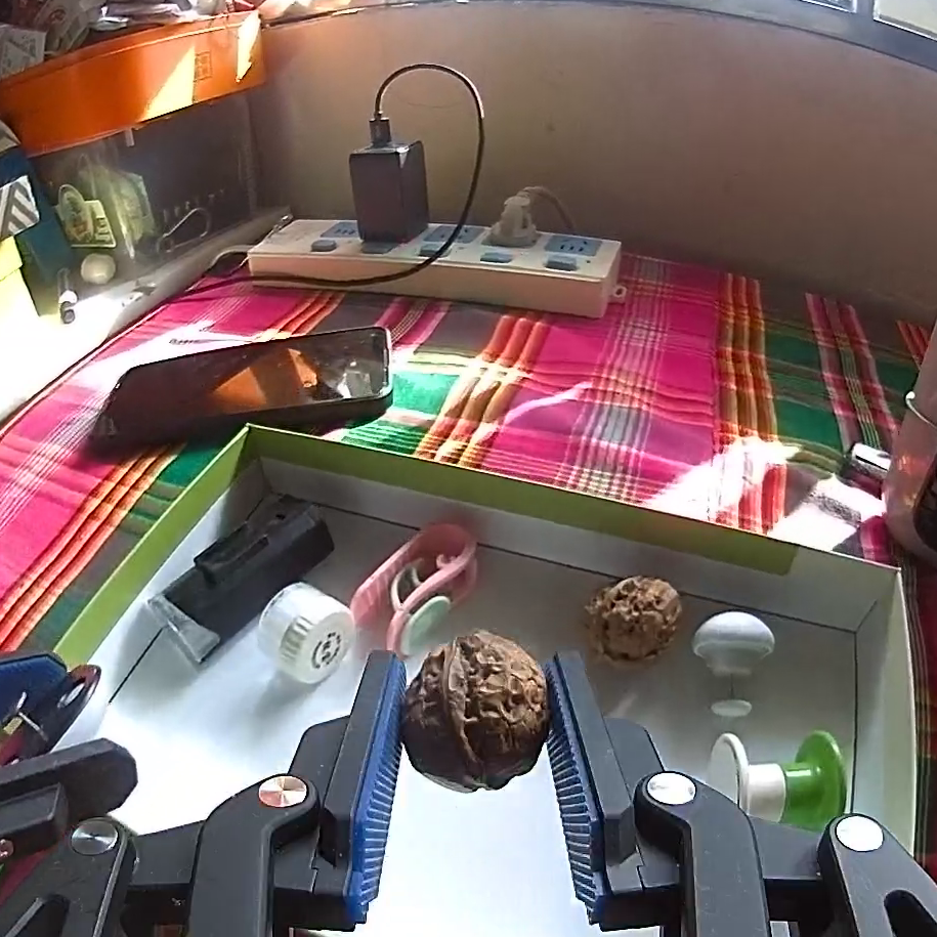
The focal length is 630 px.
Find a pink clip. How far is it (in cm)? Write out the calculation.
Position in the image: (440, 557)
Edges: (374, 626), (472, 536)
Apparent size = √((472 - 374)² + (626 - 536)²) = 133 px
Actual size ≈ 4.3 cm
Depth = focal length · actual size / apparent size = 630 · 4.3 / 133 = 20.4 cm
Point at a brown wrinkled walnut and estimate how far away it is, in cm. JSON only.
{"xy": [474, 705], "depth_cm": 10.3}
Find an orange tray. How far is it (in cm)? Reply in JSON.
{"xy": [88, 95], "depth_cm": 33.8}
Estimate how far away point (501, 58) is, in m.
0.405
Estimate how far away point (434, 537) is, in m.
0.210
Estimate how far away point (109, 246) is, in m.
0.459
